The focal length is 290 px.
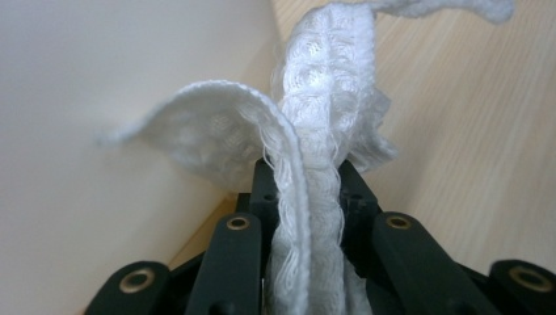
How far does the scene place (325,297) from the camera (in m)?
0.066

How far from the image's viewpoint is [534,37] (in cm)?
16.5

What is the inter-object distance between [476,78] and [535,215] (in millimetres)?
81

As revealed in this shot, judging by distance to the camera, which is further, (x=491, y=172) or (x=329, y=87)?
(x=491, y=172)

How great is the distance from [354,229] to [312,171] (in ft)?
0.065

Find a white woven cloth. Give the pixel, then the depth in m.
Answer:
(308,131), 0.083 m

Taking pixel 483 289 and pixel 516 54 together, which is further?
pixel 516 54

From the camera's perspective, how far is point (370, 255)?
75 mm

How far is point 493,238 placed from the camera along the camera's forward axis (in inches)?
4.67

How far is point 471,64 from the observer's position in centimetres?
16.5

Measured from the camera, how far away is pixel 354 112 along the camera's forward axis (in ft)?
0.291

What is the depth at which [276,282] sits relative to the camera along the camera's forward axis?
0.066 meters

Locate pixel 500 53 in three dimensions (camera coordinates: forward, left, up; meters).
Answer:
(0.165, -0.130, 0.061)

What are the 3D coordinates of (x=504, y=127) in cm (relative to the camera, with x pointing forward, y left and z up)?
(14.2, -11.4, 1.5)

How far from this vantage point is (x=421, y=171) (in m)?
0.140

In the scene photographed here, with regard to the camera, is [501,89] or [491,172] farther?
[501,89]

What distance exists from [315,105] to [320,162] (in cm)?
1.8

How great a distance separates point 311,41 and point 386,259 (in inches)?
2.78
